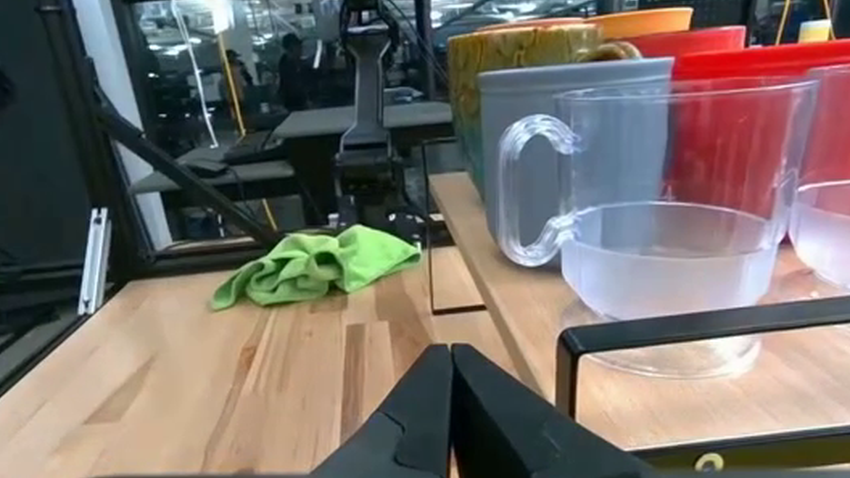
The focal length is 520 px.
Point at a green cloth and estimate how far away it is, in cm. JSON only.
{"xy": [314, 264], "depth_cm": 65.6}
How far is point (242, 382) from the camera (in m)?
0.48
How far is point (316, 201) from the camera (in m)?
1.30
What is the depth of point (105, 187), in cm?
74.8
